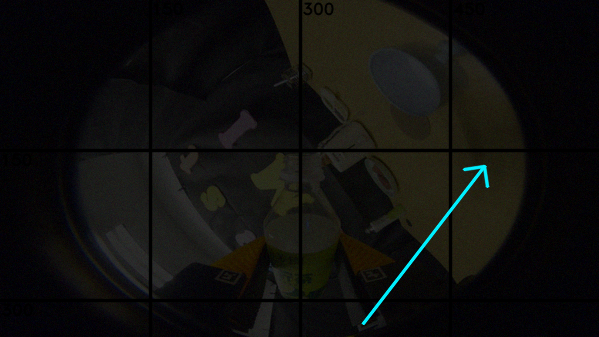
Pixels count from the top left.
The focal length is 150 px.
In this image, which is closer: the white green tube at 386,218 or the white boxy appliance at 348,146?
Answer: When the white green tube at 386,218 and the white boxy appliance at 348,146 are compared by distance to the camera, the closer is the white boxy appliance.
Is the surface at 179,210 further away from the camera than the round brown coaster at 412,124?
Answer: yep
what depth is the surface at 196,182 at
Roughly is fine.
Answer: In camera coordinates, the surface at 196,182 has a depth of 0.98 meters.
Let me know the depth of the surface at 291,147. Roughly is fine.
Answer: The camera is separated from the surface at 291,147 by 0.81 meters.
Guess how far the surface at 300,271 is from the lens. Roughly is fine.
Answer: Along the camera's viewing axis, the surface at 300,271 is 0.08 meters out.
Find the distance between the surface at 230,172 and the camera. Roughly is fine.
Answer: Measured from the camera, the surface at 230,172 is 0.92 meters away.
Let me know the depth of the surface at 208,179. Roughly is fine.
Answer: Looking through the camera, the surface at 208,179 is about 0.95 meters away.
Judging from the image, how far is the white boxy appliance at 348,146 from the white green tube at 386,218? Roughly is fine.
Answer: A straight line from the white boxy appliance at 348,146 to the white green tube at 386,218 would be 0.41 meters long.
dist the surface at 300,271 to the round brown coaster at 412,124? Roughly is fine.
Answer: The direct distance between the surface at 300,271 and the round brown coaster at 412,124 works out to 0.36 meters.
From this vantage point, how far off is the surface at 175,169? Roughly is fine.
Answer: The camera's distance to the surface at 175,169 comes out to 1.06 meters.
